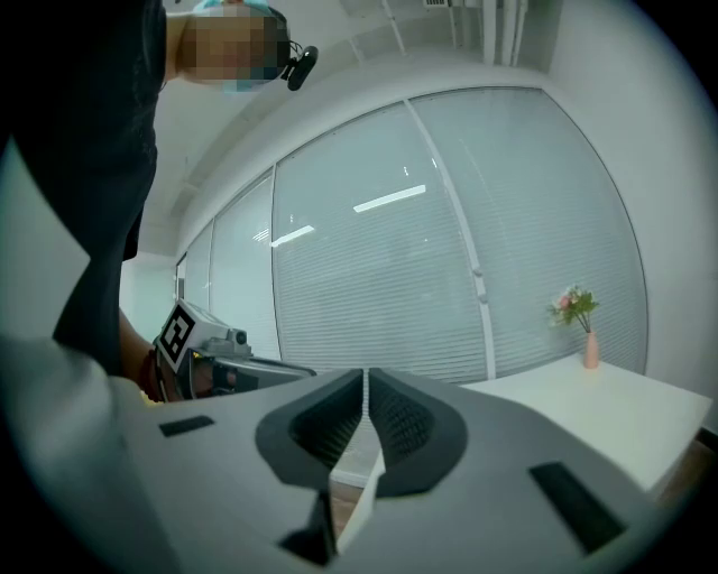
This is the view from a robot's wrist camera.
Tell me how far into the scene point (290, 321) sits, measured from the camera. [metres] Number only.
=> 0.917
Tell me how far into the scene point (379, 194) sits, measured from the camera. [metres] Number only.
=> 0.786
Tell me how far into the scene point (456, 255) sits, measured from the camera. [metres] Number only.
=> 0.647
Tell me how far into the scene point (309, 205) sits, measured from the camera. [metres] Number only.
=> 0.936
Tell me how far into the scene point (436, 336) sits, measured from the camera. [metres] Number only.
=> 0.651
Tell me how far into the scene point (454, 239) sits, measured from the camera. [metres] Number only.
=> 0.651
